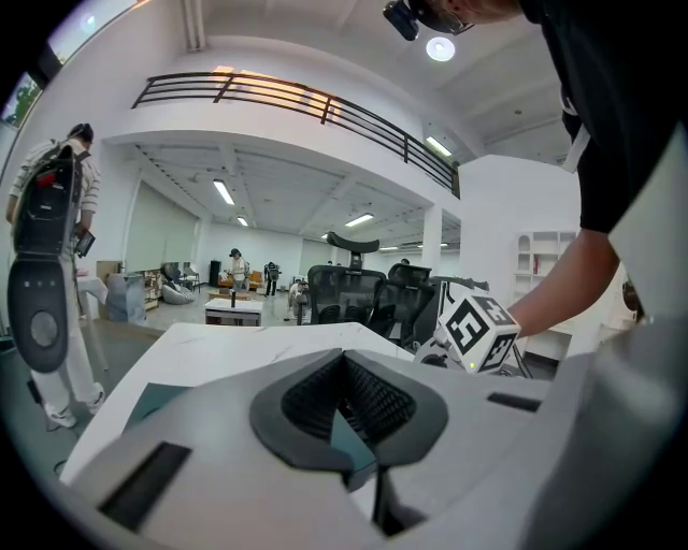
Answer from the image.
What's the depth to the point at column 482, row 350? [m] 0.14
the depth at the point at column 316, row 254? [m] 5.67
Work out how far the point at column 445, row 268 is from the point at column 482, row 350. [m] 5.56
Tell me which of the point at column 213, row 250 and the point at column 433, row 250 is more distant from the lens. point at column 213, row 250
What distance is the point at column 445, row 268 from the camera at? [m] 4.70
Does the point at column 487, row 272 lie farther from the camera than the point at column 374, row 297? yes
